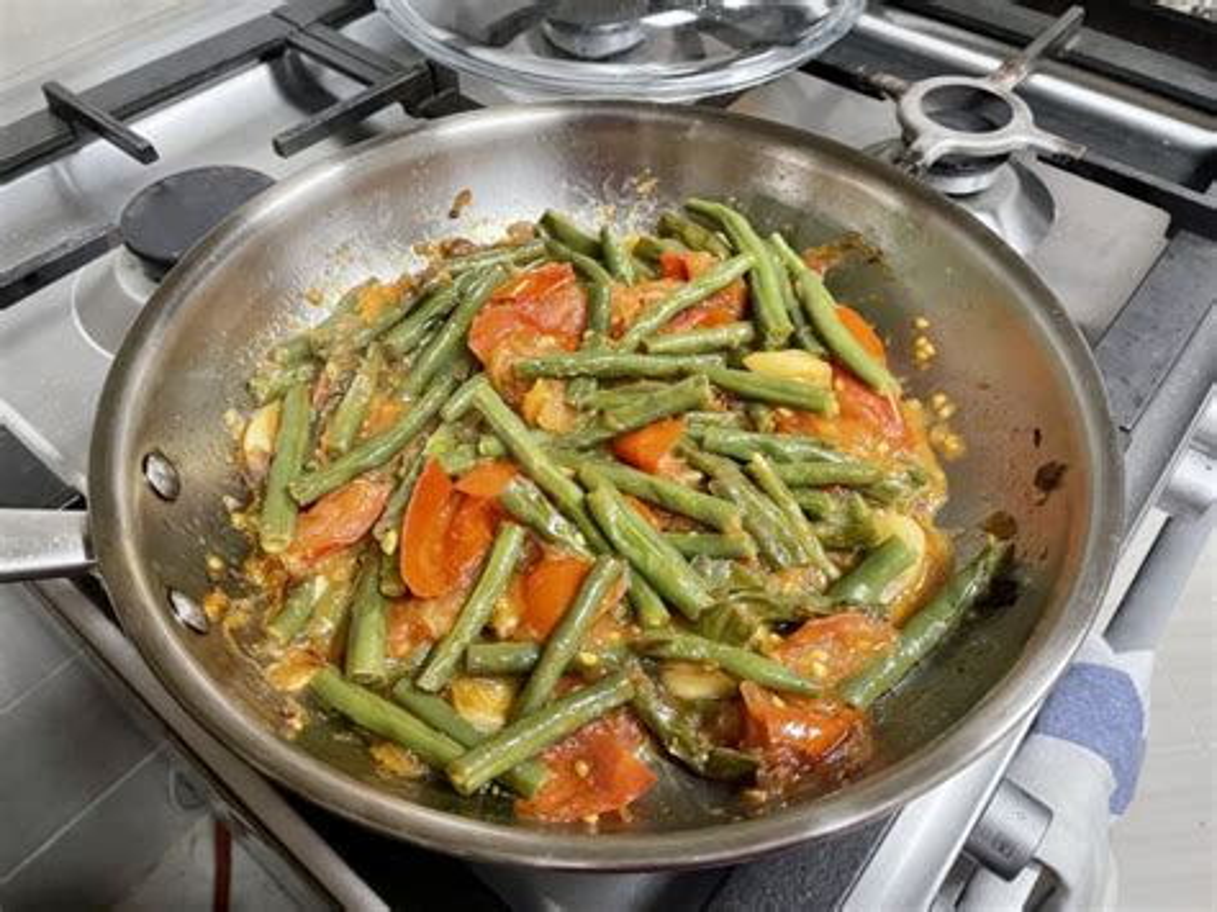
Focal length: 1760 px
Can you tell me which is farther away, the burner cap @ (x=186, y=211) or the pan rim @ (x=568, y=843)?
The burner cap, by depth.
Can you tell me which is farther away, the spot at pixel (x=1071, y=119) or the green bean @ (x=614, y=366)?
The spot at pixel (x=1071, y=119), by depth.
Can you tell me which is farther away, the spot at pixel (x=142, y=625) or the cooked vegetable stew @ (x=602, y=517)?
The cooked vegetable stew @ (x=602, y=517), by depth.
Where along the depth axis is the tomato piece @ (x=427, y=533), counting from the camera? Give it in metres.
Around 0.514 metres.
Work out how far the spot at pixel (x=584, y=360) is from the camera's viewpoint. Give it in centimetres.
55.1 centimetres, roughly.
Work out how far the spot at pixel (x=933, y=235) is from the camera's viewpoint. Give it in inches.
About 22.3 inches.
